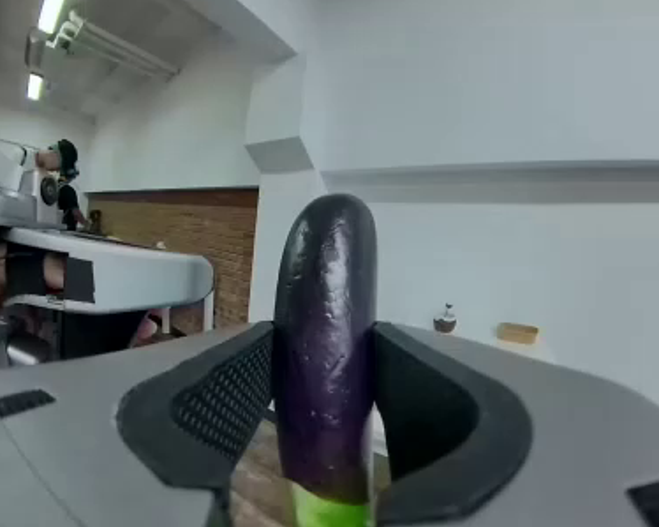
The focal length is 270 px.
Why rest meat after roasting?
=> Resting lets the juices redistribute so less is lost when the meat is cut.
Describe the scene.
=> A gripper with dark jaws holds a dark purple eggplant with a bright green end in the foreground. Behind it is a room with white walls, a section of brick wall and lit ceiling lights. Some white equipment stands on the left, and a couple of small items sit in the background on the right.
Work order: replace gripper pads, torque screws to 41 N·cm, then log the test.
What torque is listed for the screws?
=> 41 N·cm
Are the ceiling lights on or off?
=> The ceiling lights are on.
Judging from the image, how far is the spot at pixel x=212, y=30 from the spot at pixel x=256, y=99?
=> 1.88 metres
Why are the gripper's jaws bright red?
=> They aren't red; the gripper's jaws are black or dark grey.
